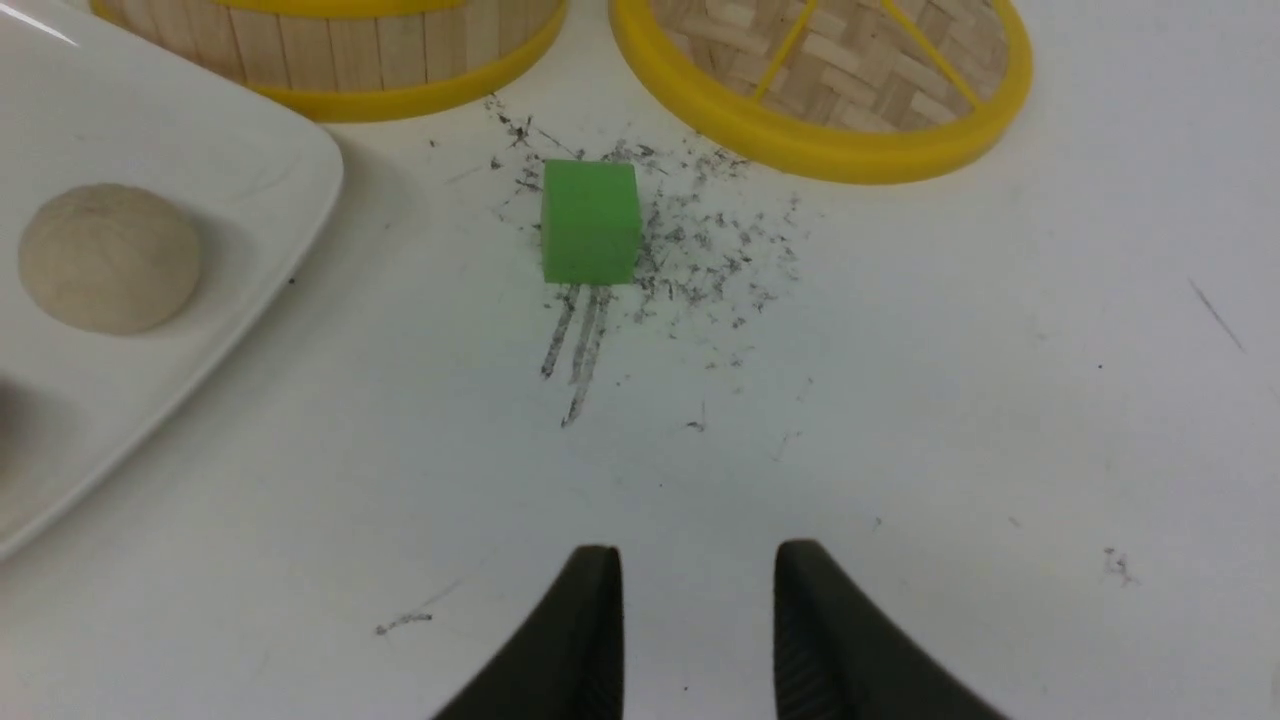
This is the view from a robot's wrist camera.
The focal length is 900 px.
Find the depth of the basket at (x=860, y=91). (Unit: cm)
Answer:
approximately 41.8 cm
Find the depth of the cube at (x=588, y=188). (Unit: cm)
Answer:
approximately 34.2 cm
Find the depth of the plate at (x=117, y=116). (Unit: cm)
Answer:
approximately 35.7 cm
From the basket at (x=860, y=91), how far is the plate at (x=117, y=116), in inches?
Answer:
approximately 12.3 in
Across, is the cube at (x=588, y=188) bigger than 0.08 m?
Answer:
no
